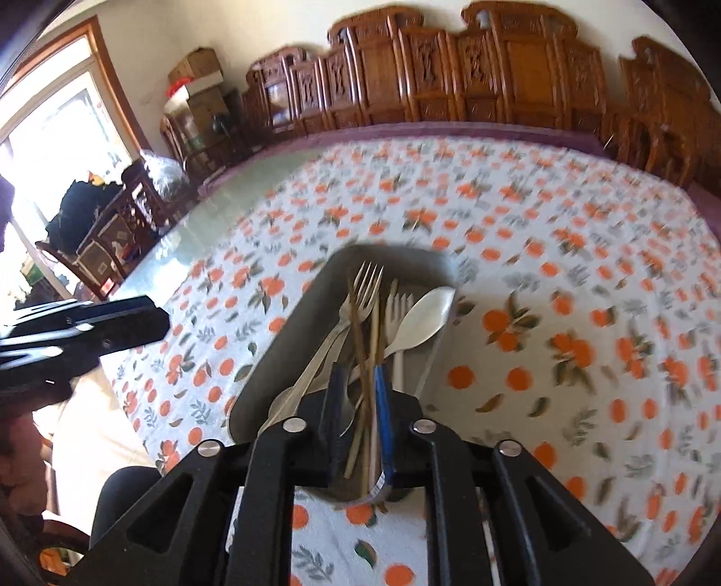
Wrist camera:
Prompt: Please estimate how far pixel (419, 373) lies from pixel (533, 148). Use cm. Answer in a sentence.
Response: Measured in 3D, the distance from pixel (419, 373) to pixel (533, 148) is 56.2 cm.

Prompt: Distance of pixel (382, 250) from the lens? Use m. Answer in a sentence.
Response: In camera coordinates, pixel (382, 250) has a depth of 0.258 m.

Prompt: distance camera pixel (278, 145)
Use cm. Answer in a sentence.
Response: The estimated depth of pixel (278, 145) from the camera is 145.7 cm.

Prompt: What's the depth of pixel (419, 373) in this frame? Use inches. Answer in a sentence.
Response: The range from the camera to pixel (419, 373) is 8.6 in.

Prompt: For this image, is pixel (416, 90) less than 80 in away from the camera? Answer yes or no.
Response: Yes.

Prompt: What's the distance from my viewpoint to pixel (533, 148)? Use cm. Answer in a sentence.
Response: Pixel (533, 148) appears at a camera distance of 44.5 cm.

